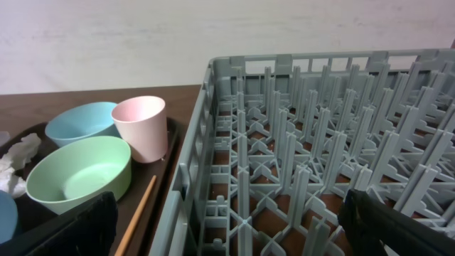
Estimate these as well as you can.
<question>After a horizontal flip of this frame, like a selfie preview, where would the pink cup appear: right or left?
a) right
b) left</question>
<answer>a)</answer>
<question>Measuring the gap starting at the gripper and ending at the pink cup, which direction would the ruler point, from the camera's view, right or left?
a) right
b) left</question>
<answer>b)</answer>
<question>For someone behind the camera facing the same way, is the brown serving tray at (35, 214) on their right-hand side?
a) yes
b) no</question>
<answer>b)</answer>
